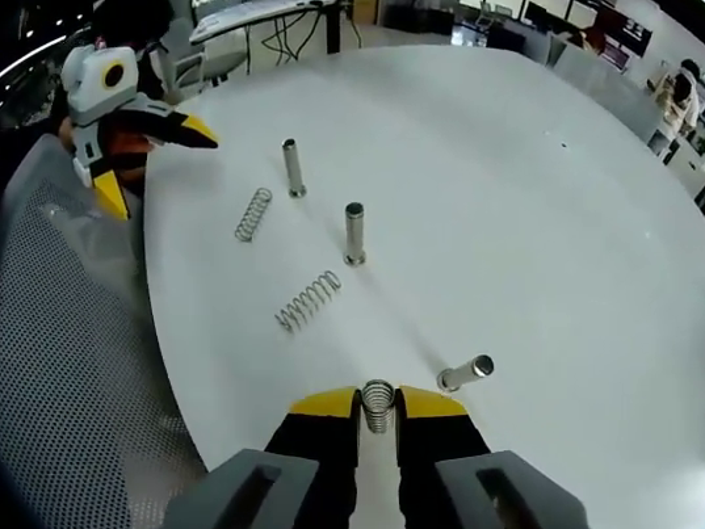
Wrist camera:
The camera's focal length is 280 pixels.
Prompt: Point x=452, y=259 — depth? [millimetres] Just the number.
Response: 217

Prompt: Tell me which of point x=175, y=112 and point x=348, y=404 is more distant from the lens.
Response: point x=175, y=112

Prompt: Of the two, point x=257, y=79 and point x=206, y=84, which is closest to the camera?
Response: point x=257, y=79

